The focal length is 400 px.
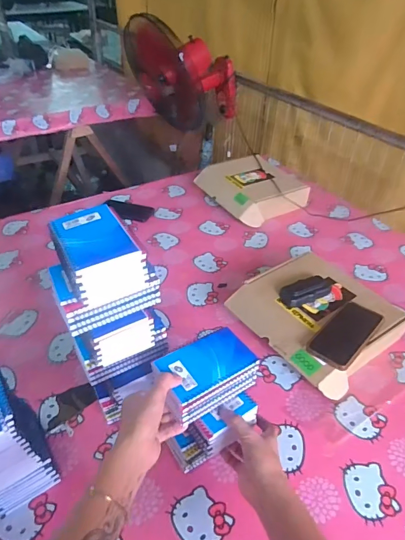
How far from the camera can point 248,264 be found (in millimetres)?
1075

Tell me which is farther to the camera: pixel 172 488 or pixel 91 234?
pixel 172 488

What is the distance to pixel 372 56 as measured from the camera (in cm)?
146.3

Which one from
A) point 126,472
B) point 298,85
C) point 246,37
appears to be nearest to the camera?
point 126,472

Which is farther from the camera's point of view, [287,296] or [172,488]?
[287,296]

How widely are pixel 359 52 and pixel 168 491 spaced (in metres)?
1.587

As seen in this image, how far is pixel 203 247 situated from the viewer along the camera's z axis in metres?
1.129

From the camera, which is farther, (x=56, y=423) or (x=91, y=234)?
(x=56, y=423)

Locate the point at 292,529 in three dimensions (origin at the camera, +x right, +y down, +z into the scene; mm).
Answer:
(101, 289, 443)

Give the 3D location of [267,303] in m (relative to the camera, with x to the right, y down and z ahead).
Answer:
(0.138, 0.071, 0.849)

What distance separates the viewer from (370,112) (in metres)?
1.517

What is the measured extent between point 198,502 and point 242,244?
69.8cm

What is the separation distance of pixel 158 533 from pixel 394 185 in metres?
1.122

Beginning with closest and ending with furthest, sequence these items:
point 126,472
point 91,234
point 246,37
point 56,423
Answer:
point 126,472, point 91,234, point 56,423, point 246,37

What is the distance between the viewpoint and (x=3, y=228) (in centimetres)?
120.2

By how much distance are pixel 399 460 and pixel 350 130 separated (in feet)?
3.423

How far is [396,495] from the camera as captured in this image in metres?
0.602

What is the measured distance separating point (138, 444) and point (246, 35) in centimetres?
214.4

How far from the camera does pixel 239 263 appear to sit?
1073mm

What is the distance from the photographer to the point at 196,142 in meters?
2.103

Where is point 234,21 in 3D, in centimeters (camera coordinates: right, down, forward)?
(16.7, -129.2, 212.6)

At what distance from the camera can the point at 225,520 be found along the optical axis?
22.69 inches

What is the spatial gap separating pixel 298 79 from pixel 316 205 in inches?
30.62
